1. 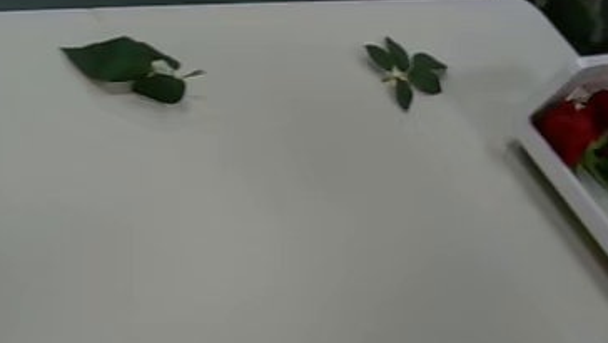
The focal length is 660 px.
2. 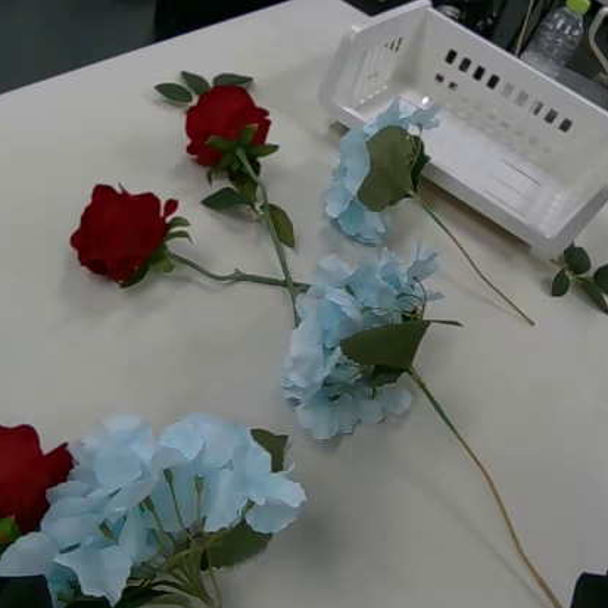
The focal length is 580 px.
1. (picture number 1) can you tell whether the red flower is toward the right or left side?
right
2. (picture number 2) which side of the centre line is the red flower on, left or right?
left
